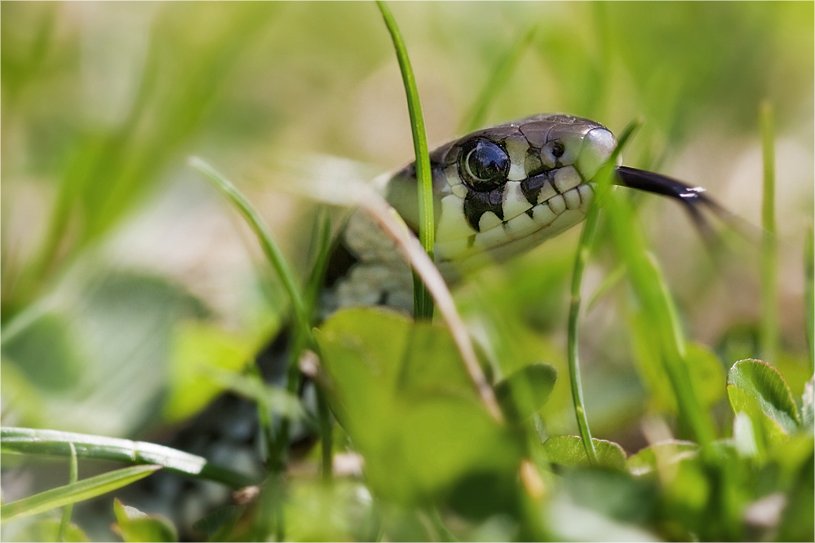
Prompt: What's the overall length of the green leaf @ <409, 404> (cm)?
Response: 1.9

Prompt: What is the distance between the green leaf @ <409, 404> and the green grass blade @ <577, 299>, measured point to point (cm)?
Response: 2.0

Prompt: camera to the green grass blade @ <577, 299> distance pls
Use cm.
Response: 9.1

